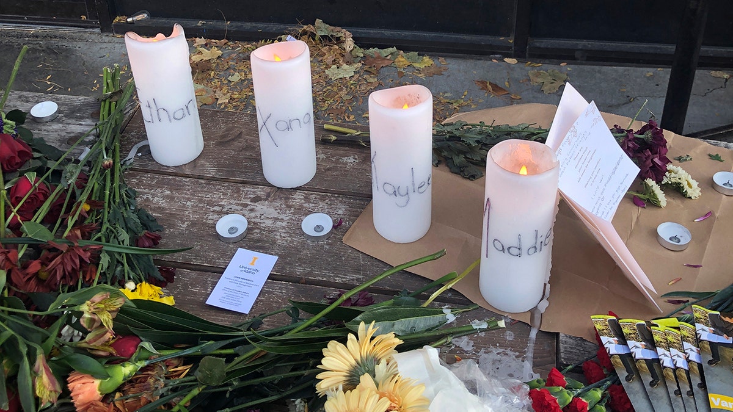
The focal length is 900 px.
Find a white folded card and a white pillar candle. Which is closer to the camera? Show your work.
White folded card: pixel (595, 176), depth ≈ 101.2 cm
White pillar candle: pixel (518, 223), depth ≈ 91.8 cm
Depths: 91.8 < 101.2
Closer to the camera: white pillar candle
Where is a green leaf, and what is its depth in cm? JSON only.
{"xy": [401, 320], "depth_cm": 85.0}
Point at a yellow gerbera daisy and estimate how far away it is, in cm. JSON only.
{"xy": [354, 358], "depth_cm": 74.7}
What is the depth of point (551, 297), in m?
0.985
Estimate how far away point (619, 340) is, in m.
0.887
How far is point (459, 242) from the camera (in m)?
1.062
